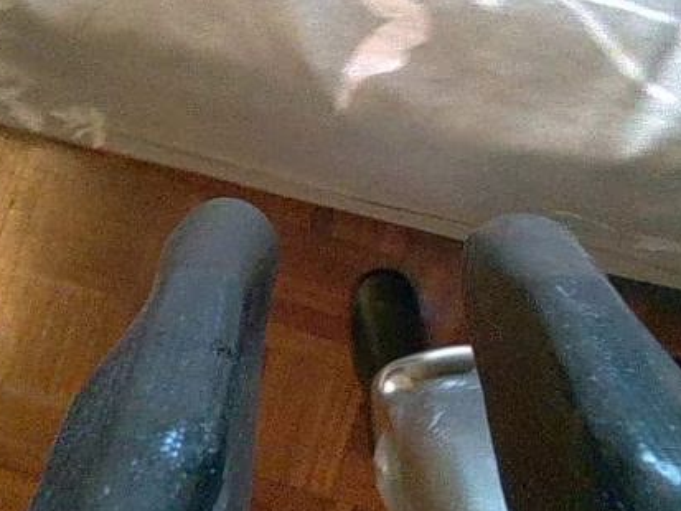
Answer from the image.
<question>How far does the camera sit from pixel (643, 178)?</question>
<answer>294 mm</answer>
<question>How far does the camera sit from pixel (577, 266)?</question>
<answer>82 mm</answer>
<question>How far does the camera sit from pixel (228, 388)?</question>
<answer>64 mm</answer>
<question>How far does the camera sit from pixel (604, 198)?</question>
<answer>321 mm</answer>
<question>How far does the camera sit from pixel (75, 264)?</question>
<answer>679 mm</answer>
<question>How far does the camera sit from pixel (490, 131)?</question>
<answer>286 mm</answer>
